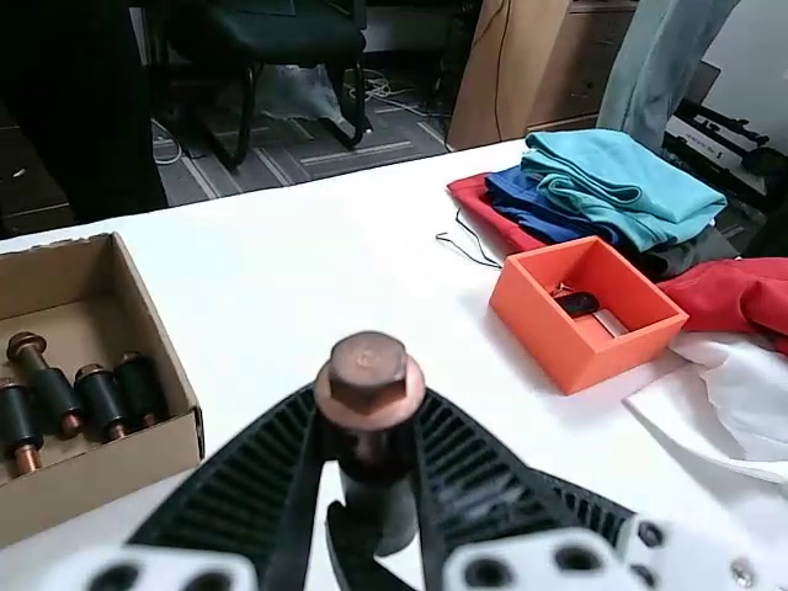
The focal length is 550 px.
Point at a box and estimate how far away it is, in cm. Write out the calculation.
Location: (575, 350)
Edges: (533, 250), (636, 365)
Apparent size = sqrt((636 - 533)^2 + (365 - 250)^2) = 154 px
Actual size: about 11.5 cm
Depth = focal length * actual size / apparent size = 550 * 11.5 / 154 = 41.1 cm
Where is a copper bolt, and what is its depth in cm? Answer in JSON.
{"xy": [28, 461], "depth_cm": 29.0}
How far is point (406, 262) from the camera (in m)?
0.472
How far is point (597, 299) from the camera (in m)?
0.475
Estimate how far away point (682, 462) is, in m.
0.376
